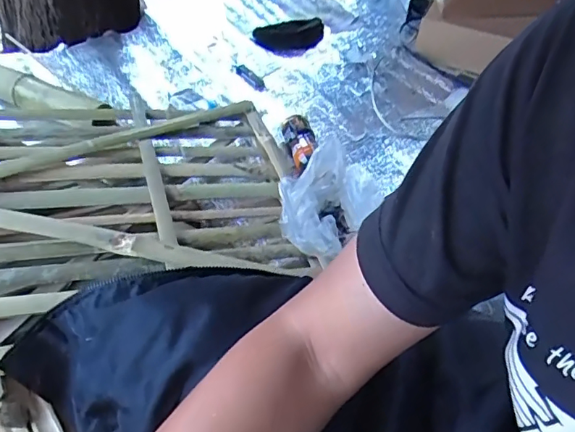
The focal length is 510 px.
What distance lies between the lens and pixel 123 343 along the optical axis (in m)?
0.471

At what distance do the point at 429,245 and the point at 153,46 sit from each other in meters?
0.978

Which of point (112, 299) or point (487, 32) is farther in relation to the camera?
point (487, 32)

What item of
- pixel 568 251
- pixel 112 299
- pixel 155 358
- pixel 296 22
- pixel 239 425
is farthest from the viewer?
pixel 296 22

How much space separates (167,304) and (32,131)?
0.458 metres

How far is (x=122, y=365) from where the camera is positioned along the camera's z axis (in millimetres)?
467

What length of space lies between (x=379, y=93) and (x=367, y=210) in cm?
38.9

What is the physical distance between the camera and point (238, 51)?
1174mm

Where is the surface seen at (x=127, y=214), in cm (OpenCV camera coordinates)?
(-21.7, -0.2, 69.8)

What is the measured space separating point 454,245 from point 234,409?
172mm

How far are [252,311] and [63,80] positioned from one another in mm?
739

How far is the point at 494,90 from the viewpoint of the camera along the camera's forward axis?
276 mm

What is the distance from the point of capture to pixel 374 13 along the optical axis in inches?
53.44

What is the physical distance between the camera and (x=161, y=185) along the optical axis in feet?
2.485

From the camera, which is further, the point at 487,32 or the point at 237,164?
the point at 487,32

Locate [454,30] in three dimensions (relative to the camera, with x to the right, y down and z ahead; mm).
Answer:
(371, -413, 1144)

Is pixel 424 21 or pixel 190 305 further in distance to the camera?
pixel 424 21

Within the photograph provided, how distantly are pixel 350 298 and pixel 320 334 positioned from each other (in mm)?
33

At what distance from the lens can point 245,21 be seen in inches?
50.70

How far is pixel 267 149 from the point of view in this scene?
0.882 metres

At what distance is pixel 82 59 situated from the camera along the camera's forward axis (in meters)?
1.037

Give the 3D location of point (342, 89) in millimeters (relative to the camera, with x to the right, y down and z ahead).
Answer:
(116, -269, 1095)

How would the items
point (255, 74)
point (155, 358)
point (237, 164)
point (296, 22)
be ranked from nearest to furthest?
point (155, 358) < point (237, 164) < point (255, 74) < point (296, 22)
